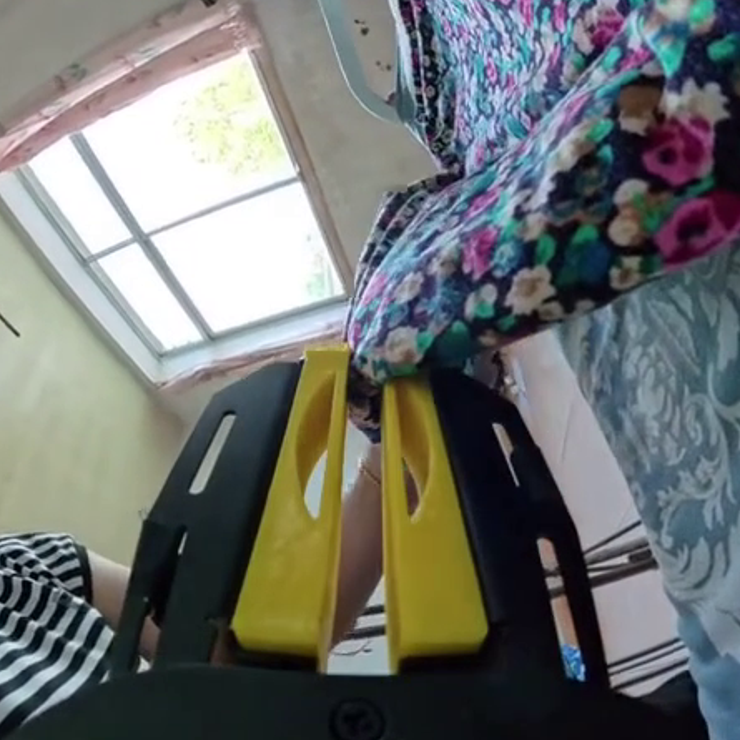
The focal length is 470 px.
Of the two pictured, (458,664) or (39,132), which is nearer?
(458,664)

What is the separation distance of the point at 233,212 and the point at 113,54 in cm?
115.3

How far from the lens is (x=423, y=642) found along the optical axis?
0.060m

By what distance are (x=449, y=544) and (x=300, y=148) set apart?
249.0 cm

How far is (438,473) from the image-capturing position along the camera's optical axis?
0.275 ft

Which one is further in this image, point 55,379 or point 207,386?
point 207,386

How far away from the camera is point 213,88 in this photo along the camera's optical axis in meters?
2.056

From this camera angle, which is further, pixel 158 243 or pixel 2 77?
pixel 158 243

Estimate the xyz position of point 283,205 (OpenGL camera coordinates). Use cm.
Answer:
(-50.8, 97.6, -263.1)

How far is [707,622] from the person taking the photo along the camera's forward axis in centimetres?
16.8

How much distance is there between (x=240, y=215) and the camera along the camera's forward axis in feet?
8.731

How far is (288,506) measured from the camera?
0.253 ft

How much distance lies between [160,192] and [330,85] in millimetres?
1191

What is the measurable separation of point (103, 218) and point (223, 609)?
314.9 cm

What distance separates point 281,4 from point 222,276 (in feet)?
5.826

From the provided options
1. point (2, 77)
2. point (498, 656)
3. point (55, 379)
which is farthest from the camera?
point (55, 379)

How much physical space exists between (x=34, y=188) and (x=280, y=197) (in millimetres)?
1569

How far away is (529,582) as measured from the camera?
0.217 feet

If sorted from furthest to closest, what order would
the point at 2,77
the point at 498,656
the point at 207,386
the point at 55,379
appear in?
the point at 207,386, the point at 55,379, the point at 2,77, the point at 498,656

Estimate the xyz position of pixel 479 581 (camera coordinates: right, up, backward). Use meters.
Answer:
(0.017, -0.033, -0.067)

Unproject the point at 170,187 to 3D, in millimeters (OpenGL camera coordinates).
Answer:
(-1163, 1074, -2455)

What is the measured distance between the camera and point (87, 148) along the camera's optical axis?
2177 mm

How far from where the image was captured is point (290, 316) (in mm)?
3318
